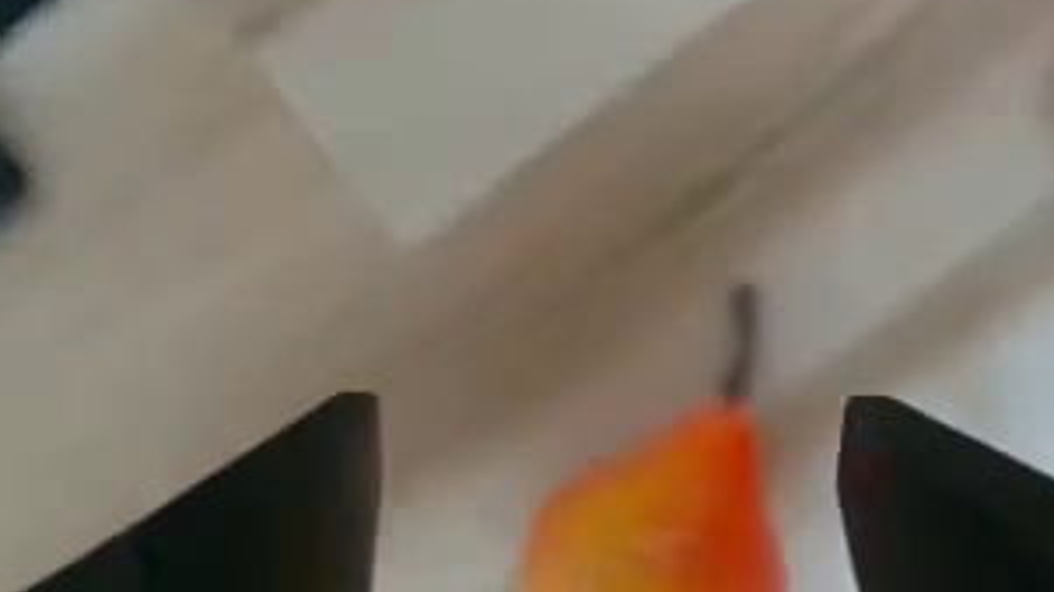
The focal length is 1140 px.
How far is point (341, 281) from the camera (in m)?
0.14
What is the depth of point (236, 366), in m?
0.14
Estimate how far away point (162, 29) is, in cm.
14.1
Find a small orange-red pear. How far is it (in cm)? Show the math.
Position in the image: (660, 548)
Edge pixels: (534, 520), (767, 492)
Span in the image = sqrt((767 - 534)^2 + (520 - 492)^2) = 235 px
Physical span: about 2.8 cm
Depth = focal length * physical span / span in the image = 1140 * 2.8 / 235 = 13.6 cm
